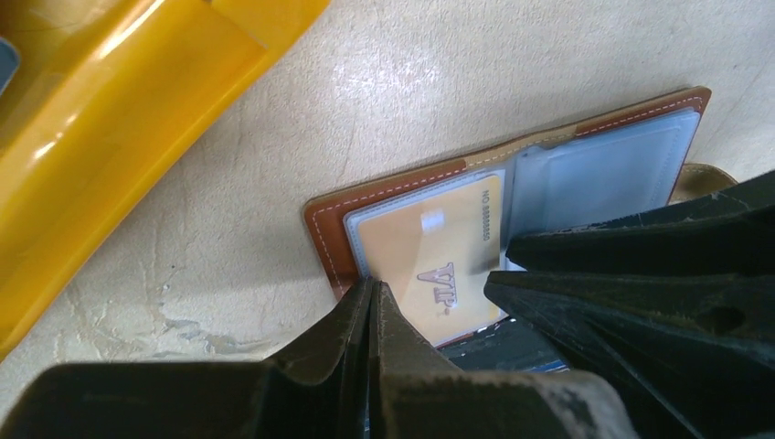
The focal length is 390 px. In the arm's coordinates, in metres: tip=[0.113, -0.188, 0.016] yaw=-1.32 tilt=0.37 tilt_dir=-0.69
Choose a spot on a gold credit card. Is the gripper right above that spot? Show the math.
Gold credit card: pixel (431, 241)
Going straight down, the gripper lands at: (364, 267)
Offset right in the picture ~ 0.024 m
Offset up in the picture ~ 0.014 m
Picture right, in the arm's axes = (cos(yaw), sin(yaw)) = (cos(-1.32), sin(-1.32)) = (0.248, -0.969)
Picture up, in the arm's axes = (-sin(yaw), cos(yaw)) = (0.969, 0.248)
Move = offset right * picture right + offset up * picture up = 0.024 * (0.248, -0.969) + 0.014 * (0.969, 0.248) = (0.020, -0.020) m
New position = tip + move = (0.113, -0.188) + (0.020, -0.020) = (0.133, -0.208) m
Distance to move = sqrt(0.020**2 + (-0.020)**2) = 0.028 m
Lined up (within 0.02 m)? 0.028 >= 0.02, so no
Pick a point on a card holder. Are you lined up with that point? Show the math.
Card holder: pixel (326, 210)
Going straight down, the gripper lands at: (364, 267)
Offset right in the picture ~ -0.014 m
Offset up in the picture ~ 0.034 m
Picture right, in the arm's axes = (cos(yaw), sin(yaw)) = (cos(-1.32), sin(-1.32)) = (0.248, -0.969)
Picture up, in the arm's axes = (-sin(yaw), cos(yaw)) = (0.969, 0.248)
Move = offset right * picture right + offset up * picture up = -0.014 * (0.248, -0.969) + 0.034 * (0.969, 0.248) = (0.029, 0.022) m
New position = tip + move = (0.113, -0.188) + (0.029, 0.022) = (0.142, -0.166) m
Distance to move = sqrt(0.029**2 + 0.022**2) = 0.036 m
Lined up (within 0.02 m)? 0.036 >= 0.02, so no
